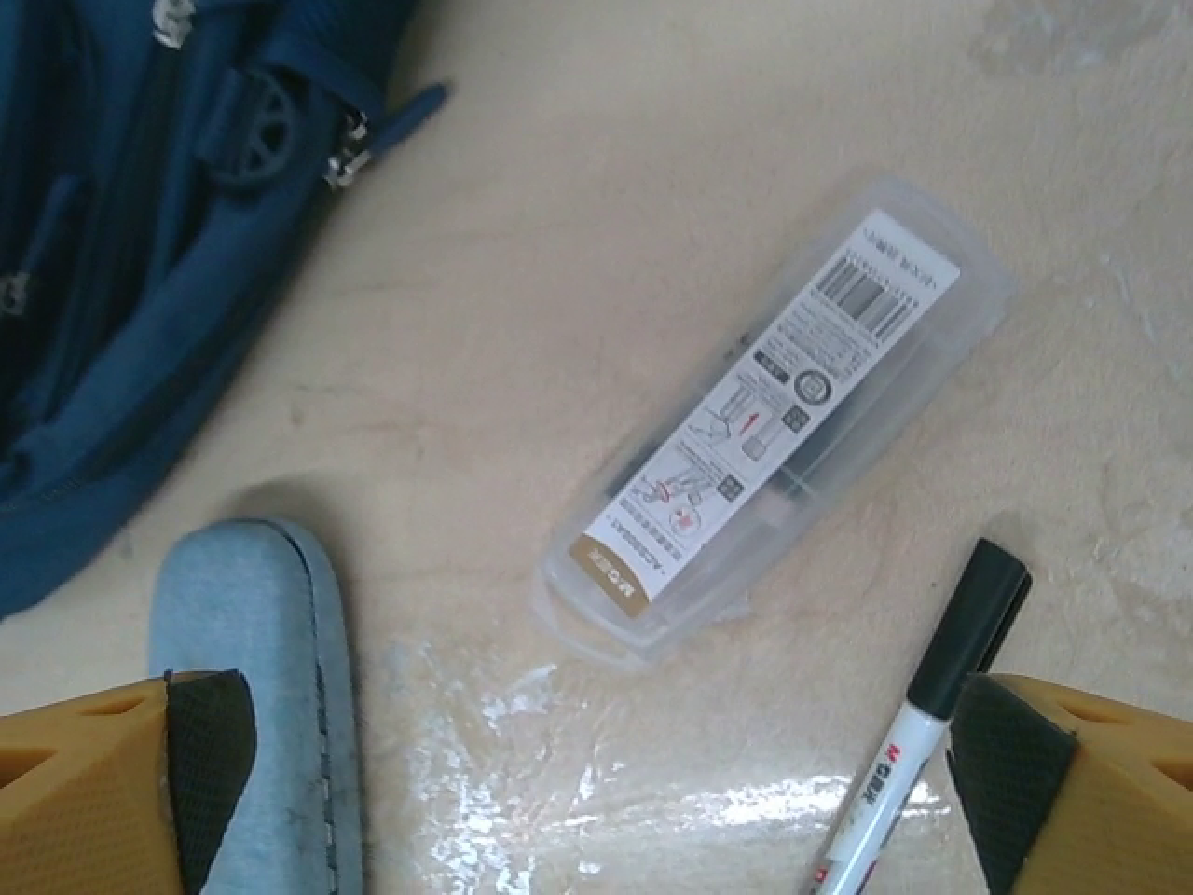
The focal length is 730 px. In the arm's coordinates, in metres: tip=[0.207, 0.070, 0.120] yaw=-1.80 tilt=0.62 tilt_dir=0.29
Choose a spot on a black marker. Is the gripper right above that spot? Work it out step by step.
Black marker: pixel (923, 718)
Going straight down, the gripper lands at: (739, 609)
Error right in the picture ≈ 0.044 m
Error up in the picture ≈ -0.024 m
Picture right, in the arm's axes = (cos(yaw), sin(yaw)) = (cos(-1.80), sin(-1.80)) = (-0.227, -0.974)
Picture up, in the arm's axes = (-sin(yaw), cos(yaw)) = (0.974, -0.227)
Move = error right × picture right + error up × picture up = 0.044 × (-0.227, -0.974) + (-0.024) × (0.974, -0.227) = (-0.033, -0.037) m
Target = tip + move = (0.207, 0.070) + (-0.033, -0.037) = (0.174, 0.033) m
Distance to move = √((-0.033)² + (-0.037)²) = 0.050 m
Lined up (within 0.02 m)? 0.050 ≥ 0.02, so no
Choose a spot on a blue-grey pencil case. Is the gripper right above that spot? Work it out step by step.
Blue-grey pencil case: pixel (261, 634)
Going straight down, the gripper lands at: (739, 609)
Error right in the picture ≈ -0.130 m
Error up in the picture ≈ -0.008 m
Picture right, in the arm's axes = (cos(yaw), sin(yaw)) = (cos(-1.80), sin(-1.80)) = (-0.227, -0.974)
Picture up, in the arm's axes = (-sin(yaw), cos(yaw)) = (0.974, -0.227)
Move = error right × picture right + error up × picture up = -0.130 × (-0.227, -0.974) + (-0.008) × (0.974, -0.227) = (0.022, 0.128) m
Target = tip + move = (0.207, 0.070) + (0.022, 0.128) = (0.229, 0.198) m
Distance to move = √(0.022² + 0.128²) = 0.130 m
Lined up (within 0.02 m)? 0.130 ≥ 0.02, so no
